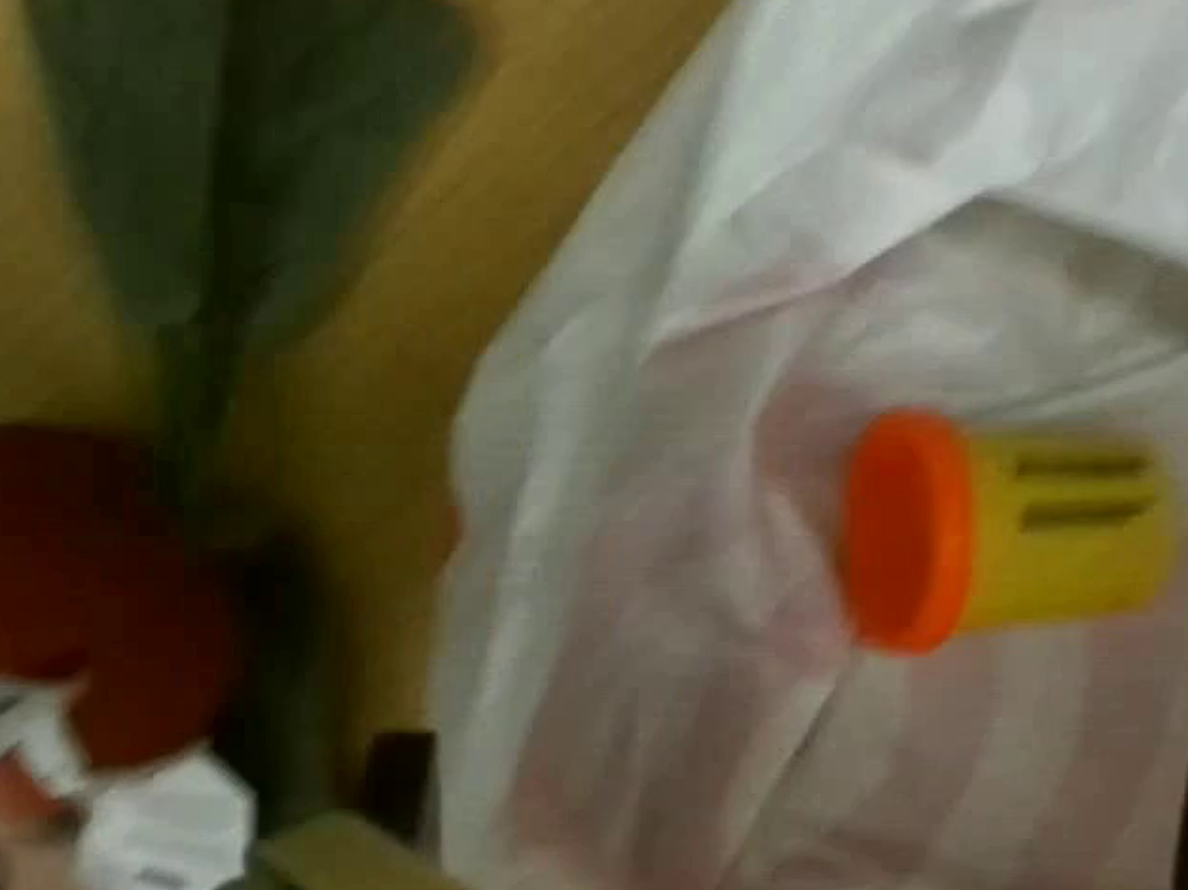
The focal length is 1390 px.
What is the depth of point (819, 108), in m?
0.225
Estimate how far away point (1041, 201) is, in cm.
26.5
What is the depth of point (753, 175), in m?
0.222
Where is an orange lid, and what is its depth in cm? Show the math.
Position in the image: (904, 555)
Opposite edges: (897, 649), (917, 411)
Apparent span = √((917 - 897)² + (649 - 411)²) = 239 px
Real span ≈ 5.0 cm
Depth = focal length × real span / apparent span = 1390 × 5.0 / 239 = 29.1 cm
